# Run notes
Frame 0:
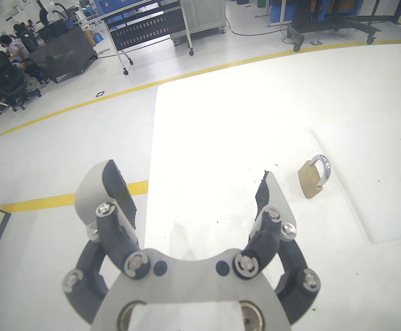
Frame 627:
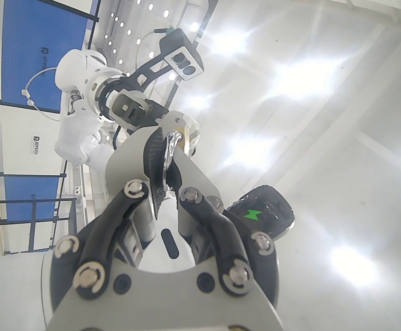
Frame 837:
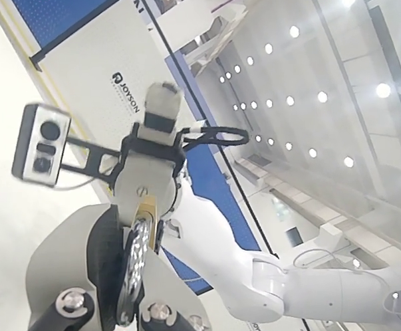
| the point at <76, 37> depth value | 2.90 m |
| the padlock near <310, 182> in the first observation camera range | 0.21 m |
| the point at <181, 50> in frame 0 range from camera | 2.51 m |
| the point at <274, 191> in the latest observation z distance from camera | 7.29 m |
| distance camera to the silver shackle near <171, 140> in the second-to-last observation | 0.13 m |
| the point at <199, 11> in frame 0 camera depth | 2.25 m |
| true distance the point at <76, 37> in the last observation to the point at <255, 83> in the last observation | 5.53 m |
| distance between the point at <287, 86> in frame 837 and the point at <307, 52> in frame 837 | 0.84 m |
